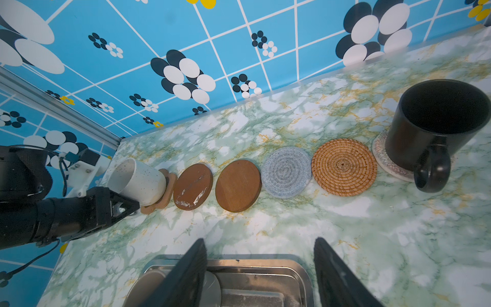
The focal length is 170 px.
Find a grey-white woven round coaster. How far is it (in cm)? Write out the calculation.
Position in the image: (286, 172)
Endpoints: (285, 146), (287, 198)
Apparent span = √((287 − 285)² + (198 − 146)²) = 52 px
True span ≈ 10.4 cm
Distance = focal length × true span / apparent span = 170 × 10.4 / 52 = 34.0 cm
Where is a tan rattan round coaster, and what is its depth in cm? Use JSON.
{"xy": [344, 166], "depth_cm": 30.8}
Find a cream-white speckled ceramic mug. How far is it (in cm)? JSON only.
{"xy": [138, 183], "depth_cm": 38.4}
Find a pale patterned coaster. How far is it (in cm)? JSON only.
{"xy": [385, 162], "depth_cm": 28.6}
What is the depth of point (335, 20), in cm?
38.0
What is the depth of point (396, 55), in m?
0.389
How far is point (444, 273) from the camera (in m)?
0.208
